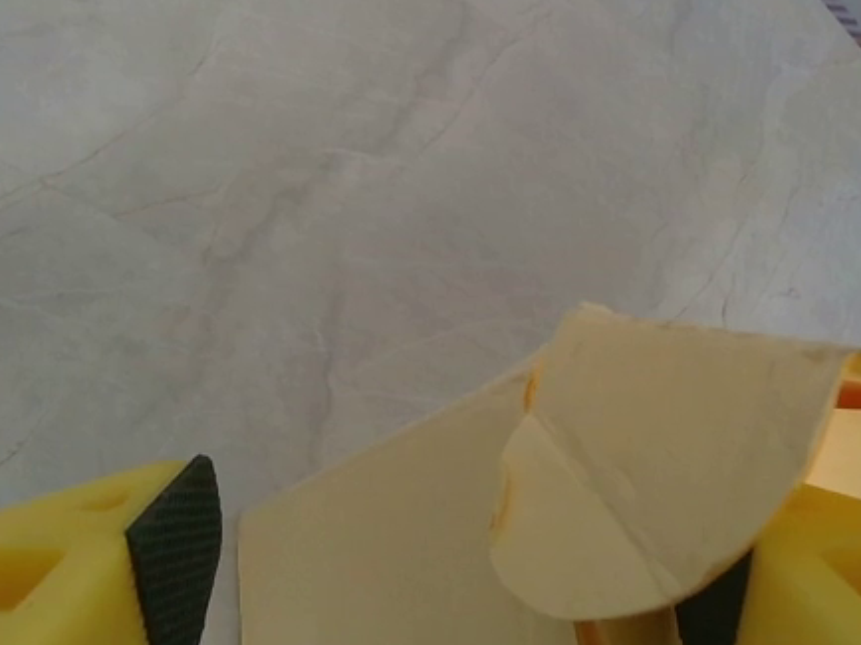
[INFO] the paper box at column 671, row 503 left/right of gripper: right
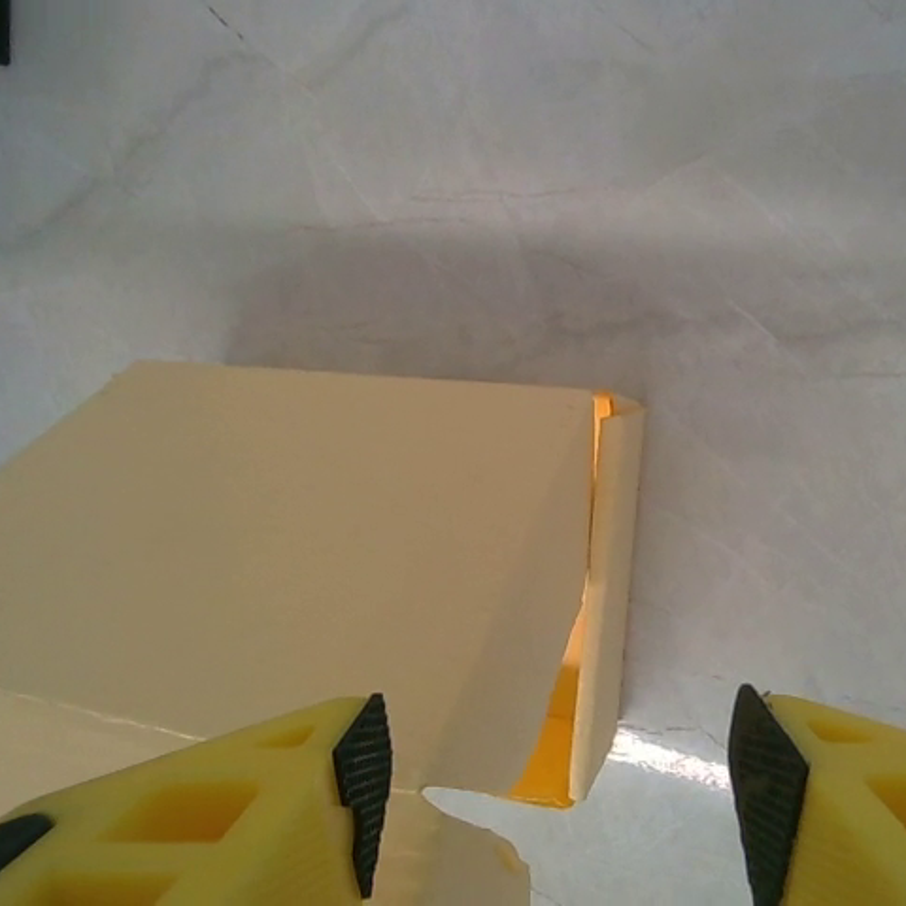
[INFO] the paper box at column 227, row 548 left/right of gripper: left
